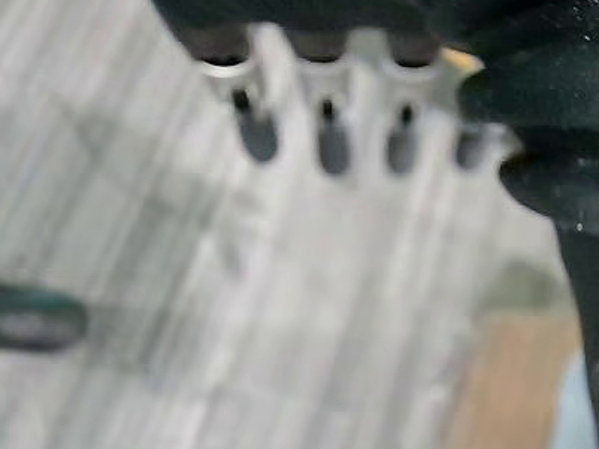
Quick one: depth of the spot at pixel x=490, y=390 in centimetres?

57.1 cm.

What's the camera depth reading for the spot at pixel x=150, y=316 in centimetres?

53.2 cm.

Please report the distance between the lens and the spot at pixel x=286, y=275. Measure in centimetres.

58.1 cm.

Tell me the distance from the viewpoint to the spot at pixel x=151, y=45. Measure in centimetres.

58.0 cm.

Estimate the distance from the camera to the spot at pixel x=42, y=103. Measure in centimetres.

54.1 cm.

